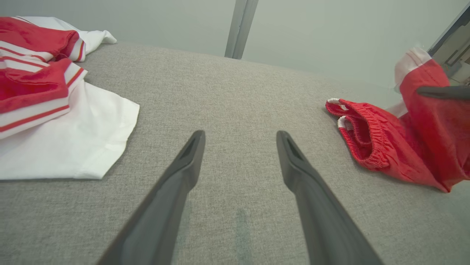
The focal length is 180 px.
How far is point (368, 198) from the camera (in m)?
0.20
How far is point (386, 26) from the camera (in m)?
0.74
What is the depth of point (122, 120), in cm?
17.8
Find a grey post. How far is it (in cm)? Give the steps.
Location: (239, 29)
Endpoints: (230, 26), (249, 30)
Size in pixels = sqrt((249 - 230)**2 + (30 - 26)**2) = 19 px
Physical size ~ 7.0 cm
Distance from the camera = focal length * physical size / size in pixels = 180 * 7.0 / 19 = 66.3 cm
